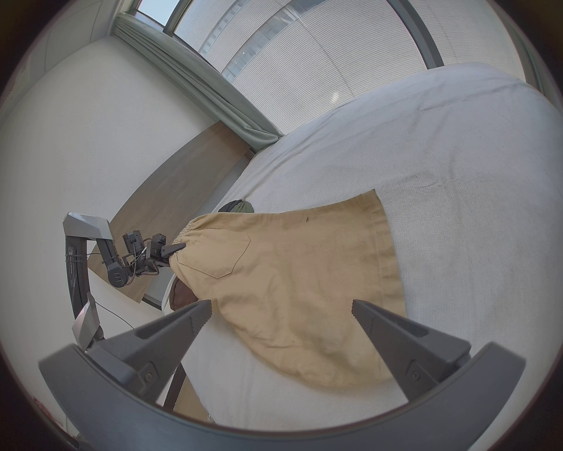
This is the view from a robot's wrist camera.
Estimate the camera's range to pixel (283, 231). Give it in centimetres. Use a full sentence.
The depth at pixel (283, 231) is 30.4 cm.
Give the depth of pixel (242, 109) relative to the camera. Give it in centimetres. Use a full sentence.
The picture puts pixel (242, 109) at a depth of 102.1 cm.
what is the distance from camera to pixel (391, 213) minus the distance to pixel (342, 343)
Give it in centimetres. Use a full sentence.
With pixel (342, 343) set to zero depth, pixel (391, 213) sits at 5.4 cm.
Is pixel (313, 125) more remote from the camera than pixel (196, 322)? Return a boolean.
True
If I'm looking through this camera, how far away is pixel (157, 220)? Give it in centimetres. Use a full sentence.
Relative to the camera, pixel (157, 220) sits at a depth of 77.3 cm.
